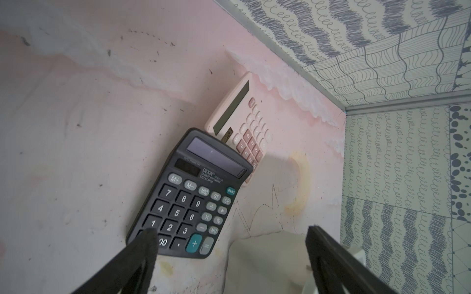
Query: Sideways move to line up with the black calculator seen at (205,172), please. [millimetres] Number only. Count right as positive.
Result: -36
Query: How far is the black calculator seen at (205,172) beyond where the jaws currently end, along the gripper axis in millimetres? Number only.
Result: 116
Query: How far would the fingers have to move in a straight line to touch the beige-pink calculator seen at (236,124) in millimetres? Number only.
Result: 177
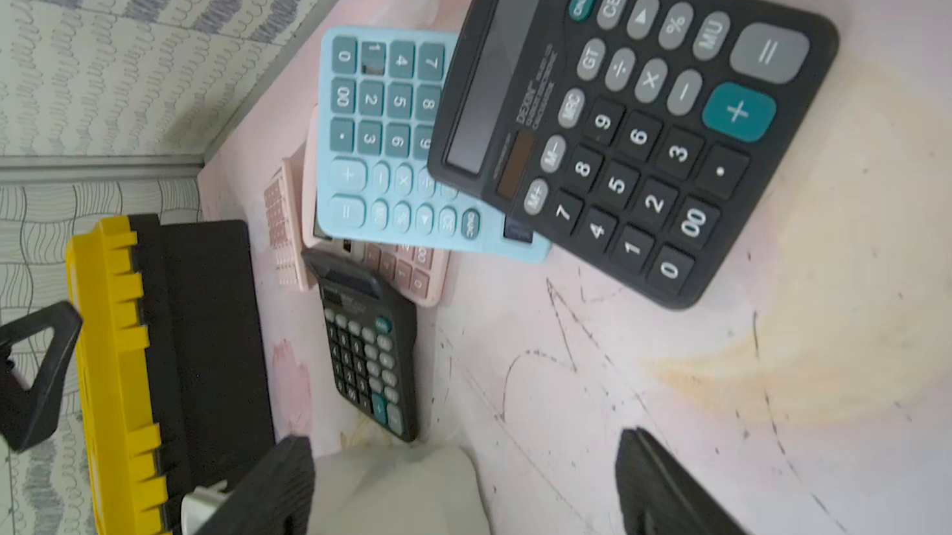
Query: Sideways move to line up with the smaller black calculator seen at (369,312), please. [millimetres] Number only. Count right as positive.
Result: -75
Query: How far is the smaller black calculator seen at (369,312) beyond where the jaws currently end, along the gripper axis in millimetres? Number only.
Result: 212
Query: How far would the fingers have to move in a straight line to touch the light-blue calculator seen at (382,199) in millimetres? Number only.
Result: 186
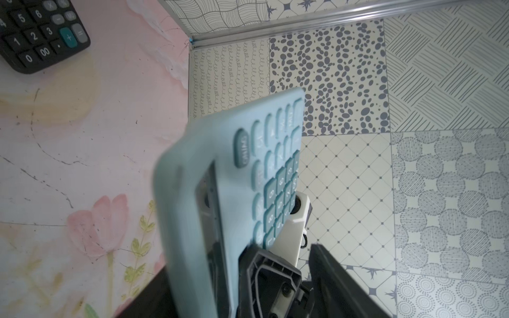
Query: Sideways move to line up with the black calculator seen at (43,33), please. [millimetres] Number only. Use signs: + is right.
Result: -267
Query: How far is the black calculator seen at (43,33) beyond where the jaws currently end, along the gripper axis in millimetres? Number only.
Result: 208
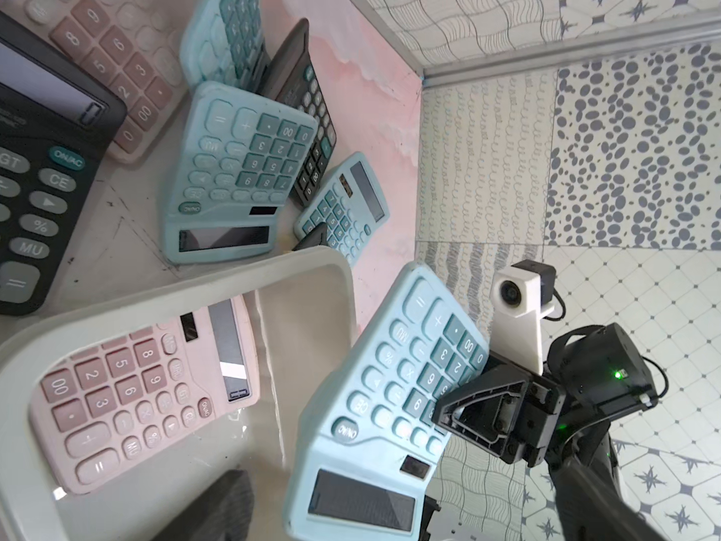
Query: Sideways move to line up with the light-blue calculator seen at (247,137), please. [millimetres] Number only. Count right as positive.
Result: -127
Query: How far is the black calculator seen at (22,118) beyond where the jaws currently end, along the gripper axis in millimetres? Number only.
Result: 152
